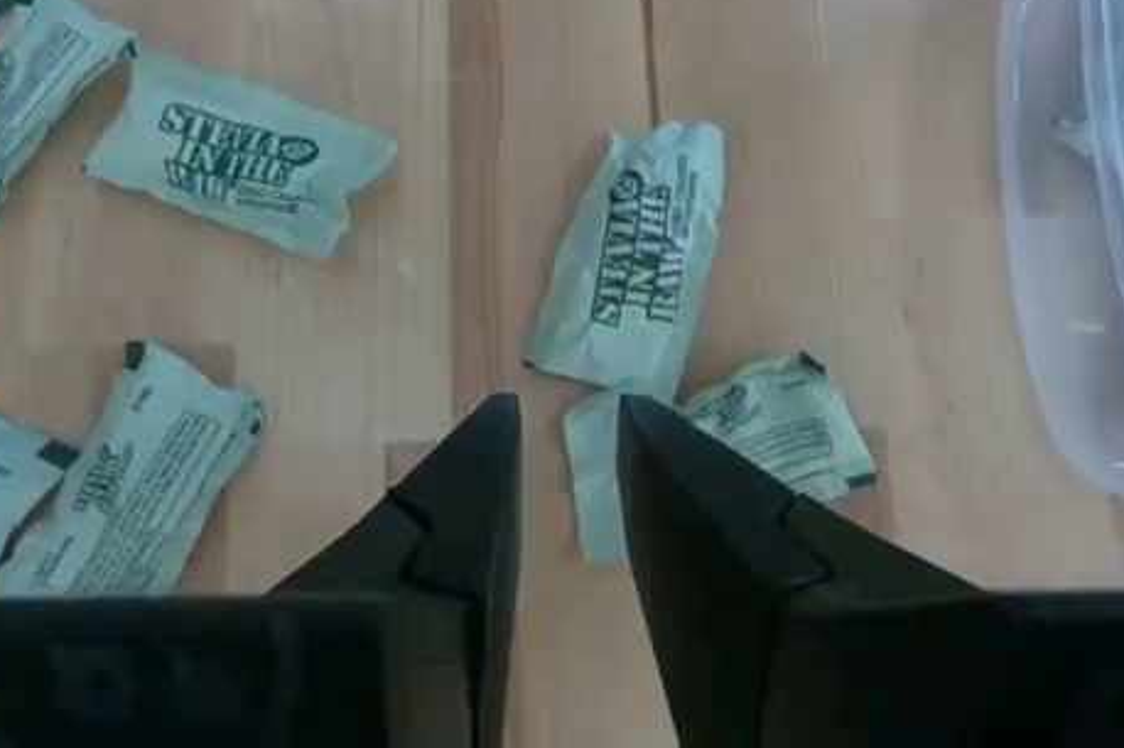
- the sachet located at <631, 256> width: 3 centimeters
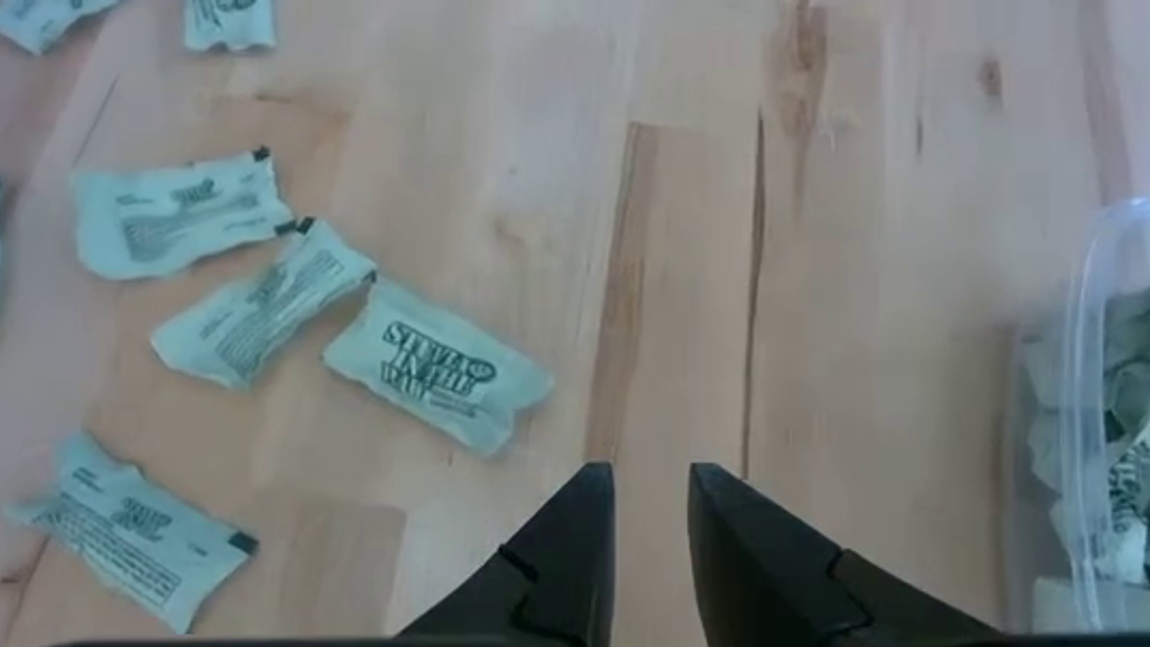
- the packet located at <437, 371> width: 3 centimeters
